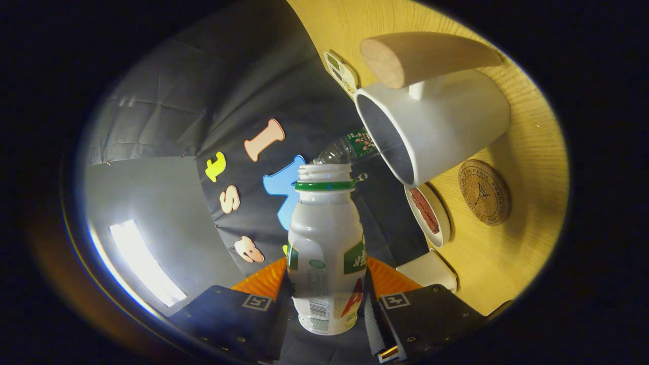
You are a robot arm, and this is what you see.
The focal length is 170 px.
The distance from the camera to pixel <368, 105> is 9.7 cm.
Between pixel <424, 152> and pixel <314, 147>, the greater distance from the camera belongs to pixel <314, 147>.
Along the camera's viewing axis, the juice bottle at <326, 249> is 8.9 cm out.
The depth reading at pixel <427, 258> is 41.0 cm.
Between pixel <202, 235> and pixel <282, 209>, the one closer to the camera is pixel <282, 209>.
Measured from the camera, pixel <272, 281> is 8.8 cm away.
